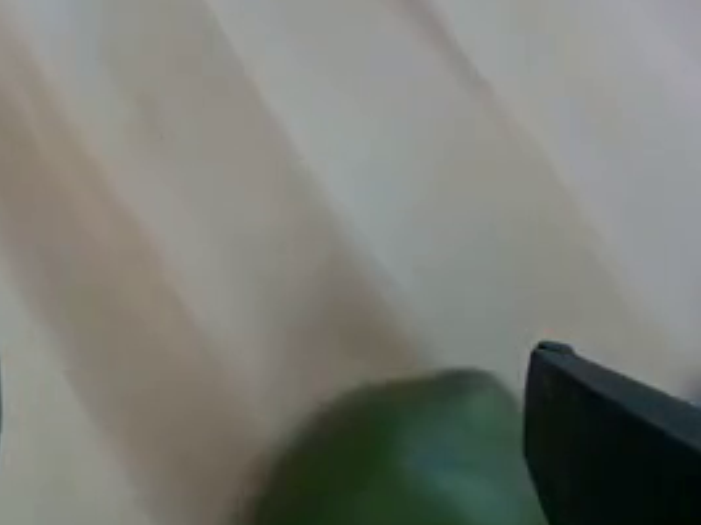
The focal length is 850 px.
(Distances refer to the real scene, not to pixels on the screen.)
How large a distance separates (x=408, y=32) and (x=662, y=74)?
0.062 meters

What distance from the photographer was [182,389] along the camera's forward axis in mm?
218

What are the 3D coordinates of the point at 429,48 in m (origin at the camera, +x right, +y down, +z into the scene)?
(0.019, -0.055, 0.225)

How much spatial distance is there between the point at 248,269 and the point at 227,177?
2.5cm

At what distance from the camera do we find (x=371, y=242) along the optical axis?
22.0cm

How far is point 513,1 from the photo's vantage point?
0.226 metres

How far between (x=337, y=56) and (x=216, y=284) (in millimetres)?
67

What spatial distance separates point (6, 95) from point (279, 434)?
120 millimetres

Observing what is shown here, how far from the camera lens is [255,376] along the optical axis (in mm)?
217

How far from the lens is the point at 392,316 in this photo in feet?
0.711

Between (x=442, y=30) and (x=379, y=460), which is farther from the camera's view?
(x=442, y=30)

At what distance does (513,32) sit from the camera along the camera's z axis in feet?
0.738

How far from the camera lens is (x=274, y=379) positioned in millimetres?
216

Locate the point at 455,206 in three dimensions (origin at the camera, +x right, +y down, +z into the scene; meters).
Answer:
(0.025, -0.014, 0.220)

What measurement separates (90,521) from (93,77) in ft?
0.390

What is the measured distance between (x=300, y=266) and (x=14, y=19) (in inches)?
4.27

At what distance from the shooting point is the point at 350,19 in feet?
0.744

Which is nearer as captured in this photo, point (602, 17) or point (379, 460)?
point (379, 460)

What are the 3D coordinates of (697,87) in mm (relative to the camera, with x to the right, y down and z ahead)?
(81, -42, 222)

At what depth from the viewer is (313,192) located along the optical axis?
22.2cm
